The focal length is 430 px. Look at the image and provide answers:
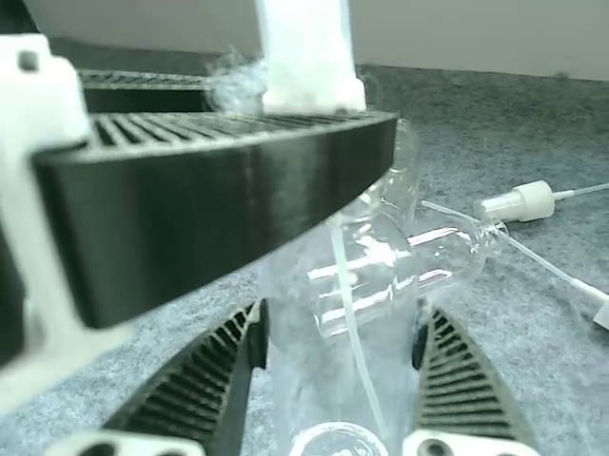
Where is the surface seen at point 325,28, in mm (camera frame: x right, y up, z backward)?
(2, 40, -87)

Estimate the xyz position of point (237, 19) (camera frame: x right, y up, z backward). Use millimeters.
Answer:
(-90, 241, -497)

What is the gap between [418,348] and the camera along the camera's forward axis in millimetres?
115

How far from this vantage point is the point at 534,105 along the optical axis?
0.367 meters

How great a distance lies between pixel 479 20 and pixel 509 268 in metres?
0.262

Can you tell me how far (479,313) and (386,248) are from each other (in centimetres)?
14.5

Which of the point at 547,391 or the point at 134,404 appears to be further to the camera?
the point at 547,391

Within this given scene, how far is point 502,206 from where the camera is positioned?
0.264 m

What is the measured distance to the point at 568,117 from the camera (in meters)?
0.349

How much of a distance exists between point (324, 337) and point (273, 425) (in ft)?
0.358

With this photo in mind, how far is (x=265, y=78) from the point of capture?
9.7cm

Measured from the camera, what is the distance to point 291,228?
0.203 feet

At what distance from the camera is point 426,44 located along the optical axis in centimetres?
42.8

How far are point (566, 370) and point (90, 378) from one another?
0.784ft

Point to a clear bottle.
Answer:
(328,380)

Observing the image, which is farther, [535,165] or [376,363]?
[535,165]

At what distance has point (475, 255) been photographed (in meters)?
0.258

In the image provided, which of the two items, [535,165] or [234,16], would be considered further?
[234,16]
